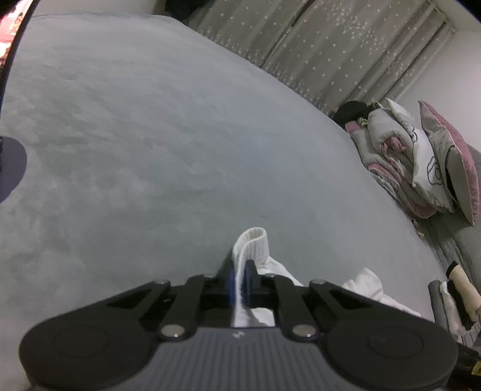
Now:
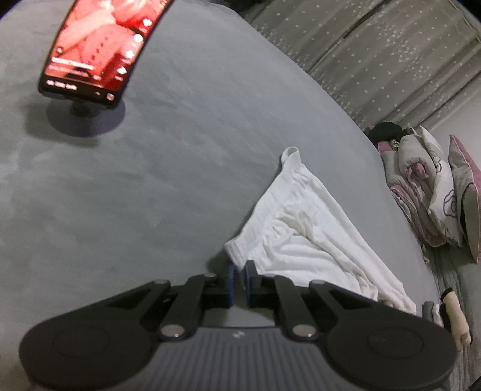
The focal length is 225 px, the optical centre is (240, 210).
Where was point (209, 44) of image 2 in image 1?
[140, 56]
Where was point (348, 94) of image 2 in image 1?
[306, 81]
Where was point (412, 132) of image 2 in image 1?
[378, 106]
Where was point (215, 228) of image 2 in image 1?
hidden
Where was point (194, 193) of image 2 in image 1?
[108, 259]
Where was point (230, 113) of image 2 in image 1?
[159, 131]
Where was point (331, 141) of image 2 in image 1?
[294, 134]
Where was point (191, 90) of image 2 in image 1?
[109, 114]
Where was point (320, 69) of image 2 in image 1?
[273, 62]
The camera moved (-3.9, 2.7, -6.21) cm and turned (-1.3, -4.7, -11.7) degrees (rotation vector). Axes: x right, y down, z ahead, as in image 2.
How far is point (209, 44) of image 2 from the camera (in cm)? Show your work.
Match in image 1: (140, 56)
Lens distortion: too large to triangulate
Estimated depth ~ 44.1 cm
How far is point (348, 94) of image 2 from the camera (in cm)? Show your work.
Match in image 1: (306, 81)
Lens distortion: too large to triangulate
Estimated depth ~ 193.9 cm
